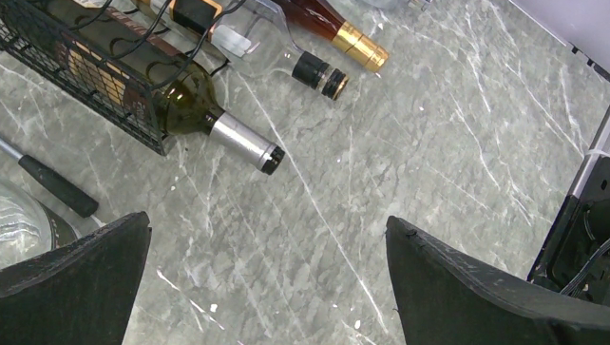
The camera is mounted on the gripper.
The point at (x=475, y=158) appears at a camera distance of 51.0cm.
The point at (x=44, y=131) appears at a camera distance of 38.4cm.
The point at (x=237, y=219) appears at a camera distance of 40.8cm.
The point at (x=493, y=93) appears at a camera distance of 55.2cm.
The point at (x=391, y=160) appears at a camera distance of 47.8cm.
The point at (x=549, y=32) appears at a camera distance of 62.2cm.
